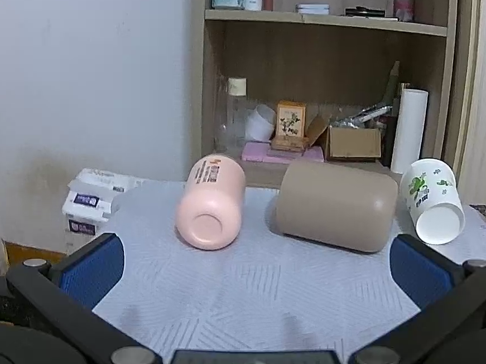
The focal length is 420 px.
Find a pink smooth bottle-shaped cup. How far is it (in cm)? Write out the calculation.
Pixel: (211, 208)
Edges: (180, 199), (243, 205)
Span in the image = sqrt((243 - 180)^2 + (205 - 199)^2) = 63 px
True span ≈ 5.7 cm
Depth = focal length * true span / span in the image = 420 * 5.7 / 63 = 38.0 cm
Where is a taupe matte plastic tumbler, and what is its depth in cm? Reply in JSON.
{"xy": [334, 206], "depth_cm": 37.4}
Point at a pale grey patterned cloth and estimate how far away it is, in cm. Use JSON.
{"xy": [248, 298], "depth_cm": 31.1}
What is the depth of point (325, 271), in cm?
35.2
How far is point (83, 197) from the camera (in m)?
0.950
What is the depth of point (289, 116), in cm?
97.2
